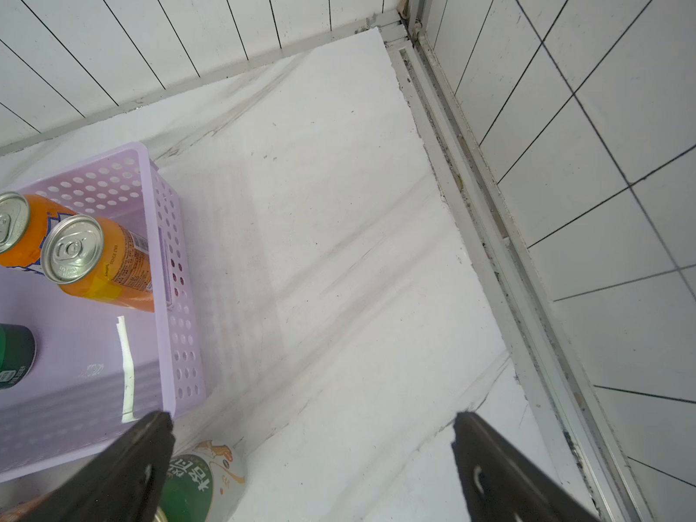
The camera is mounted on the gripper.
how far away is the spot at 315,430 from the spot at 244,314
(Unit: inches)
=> 5.1 in.
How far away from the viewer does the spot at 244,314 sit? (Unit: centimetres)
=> 30.4 cm.
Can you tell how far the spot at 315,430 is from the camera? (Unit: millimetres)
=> 276 mm.
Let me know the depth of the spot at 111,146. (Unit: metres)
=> 0.373 m.
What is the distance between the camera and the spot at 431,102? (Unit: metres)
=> 0.398 m.
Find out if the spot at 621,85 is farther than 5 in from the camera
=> Yep.
